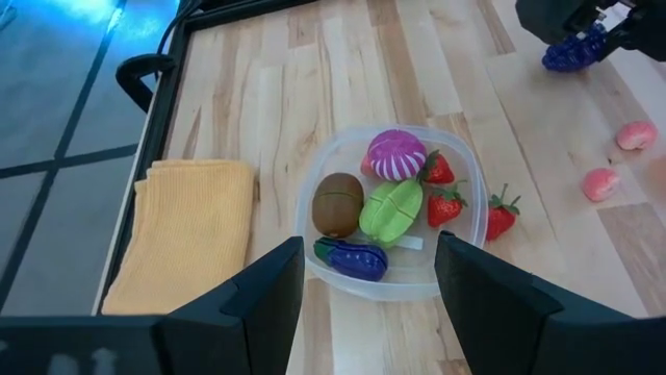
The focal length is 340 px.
Is the spot at (x=21, y=70) located more distant from the camera compared to the spot at (x=26, y=120)? Yes or no? Answer: Yes.
Is it the spot at (x=157, y=34) or the spot at (x=638, y=278) that's farther from the camera? Reply in plain English. Answer: Looking at the spot at (x=157, y=34) and the spot at (x=638, y=278), the one further back is the spot at (x=157, y=34).
The spot at (x=219, y=144) — depth in inches? Reply in plain English. Answer: As far as I can tell, the spot at (x=219, y=144) is 18.0 in from the camera.
does the spot at (x=404, y=114) exceed 20 in in distance from the camera
Yes or no? Answer: No.
Guess how far the spot at (x=551, y=47) is from the lens. Give it in inches. Reply in plain English. Answer: The camera sees the spot at (x=551, y=47) at a depth of 15.3 in.
How far from the spot at (x=157, y=34) is the spot at (x=551, y=47) in inches? Reply in plain English. Answer: From the spot at (x=551, y=47) to the spot at (x=157, y=34) it is 99.1 in.
